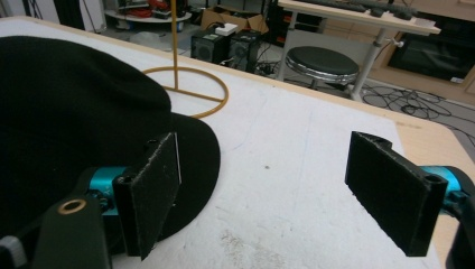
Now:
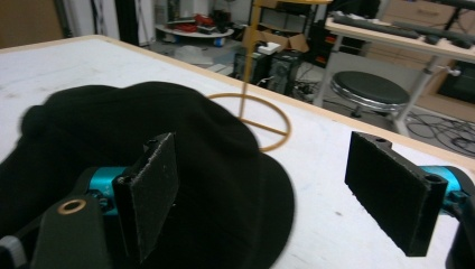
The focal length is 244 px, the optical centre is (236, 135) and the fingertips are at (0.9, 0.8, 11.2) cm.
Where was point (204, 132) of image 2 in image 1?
[86, 82]
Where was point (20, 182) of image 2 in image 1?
out of view
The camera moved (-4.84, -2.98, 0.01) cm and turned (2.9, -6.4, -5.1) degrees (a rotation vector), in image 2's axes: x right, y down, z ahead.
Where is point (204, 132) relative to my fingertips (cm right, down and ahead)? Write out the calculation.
Match in image 1: (86, 82)
Lens distortion: small
Without the rotation = (86, 82) rotated by (-2.9, 6.4, 5.1) degrees = (127, 86)
Shift in x = 127 − 204 = -77 px
Pixels from centre = 127 − 236 = -109 px
Depth = (focal length × move right − pixels from centre × move ahead) ÷ shift = (244 × (-4.84) − (-109) × 0.01) ÷ (-77) = (-1180.96 − (-1.09)) ÷ (-77) = -1179.87 ÷ (-77) = 15.3 cm
Right of the camera = (x − centre x) × depth ÷ focal length = (204 − 236) × 15.3 ÷ 244 = -2.0 cm
Down from the camera = (y − centre y) × depth ÷ focal length = (132 − 135) × 15.3 ÷ 244 = -0.2 cm
From the fingertips = (right, down, depth) − fingertips = (-2.0, -0.2, 15.3) − (0.9, 0.8, 11.2) = (-2.9, -1.0, 4.1) cm
Between the fingers? no
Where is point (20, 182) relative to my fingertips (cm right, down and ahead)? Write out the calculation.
Match in image 1: out of view, so can't triangulate
Depth ≈ 13.0 cm
Right of the camera = (x − centre x) × depth ÷ focal length = (20 − 236) × 13.0 ÷ 244 = -11.5 cm
Down from the camera = (y − centre y) × depth ÷ focal length = (182 − 135) × 13.0 ÷ 244 = 2.5 cm
From the fingertips = (right, down, depth) − fingertips = (-11.5, 2.5, 13.0) − (0.9, 0.8, 11.2) = (-12.4, 1.7, 1.8) cm
Between the fingers? no
